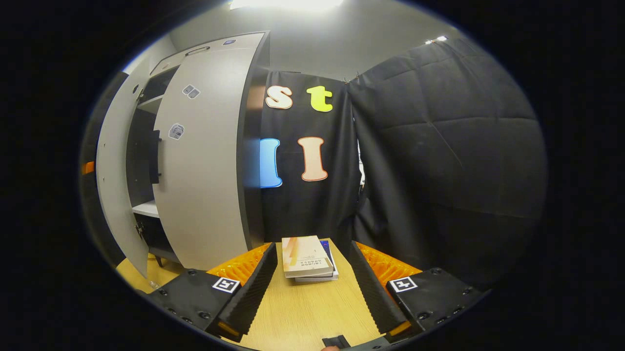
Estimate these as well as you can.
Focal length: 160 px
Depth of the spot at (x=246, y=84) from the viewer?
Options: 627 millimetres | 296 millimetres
296 millimetres
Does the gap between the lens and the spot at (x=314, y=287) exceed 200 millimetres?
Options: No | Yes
Yes
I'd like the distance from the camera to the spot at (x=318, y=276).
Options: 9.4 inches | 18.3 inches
18.3 inches
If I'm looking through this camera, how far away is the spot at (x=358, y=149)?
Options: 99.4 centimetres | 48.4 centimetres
99.4 centimetres
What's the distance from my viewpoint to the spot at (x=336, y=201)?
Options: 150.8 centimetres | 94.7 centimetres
94.7 centimetres
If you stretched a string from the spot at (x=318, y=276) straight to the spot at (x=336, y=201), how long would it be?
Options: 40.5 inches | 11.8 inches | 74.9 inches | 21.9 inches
21.9 inches
